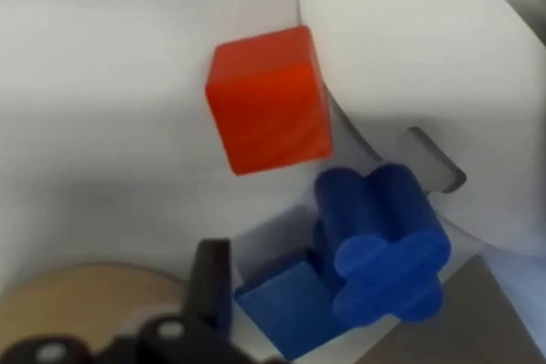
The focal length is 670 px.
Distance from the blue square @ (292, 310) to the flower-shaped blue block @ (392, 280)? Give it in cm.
~4.6 cm
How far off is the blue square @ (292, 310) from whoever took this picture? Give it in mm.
~227 mm
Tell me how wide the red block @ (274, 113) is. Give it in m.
~0.030 m
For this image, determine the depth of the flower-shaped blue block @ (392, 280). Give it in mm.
~194 mm
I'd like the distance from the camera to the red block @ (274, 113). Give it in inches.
~7.0 in
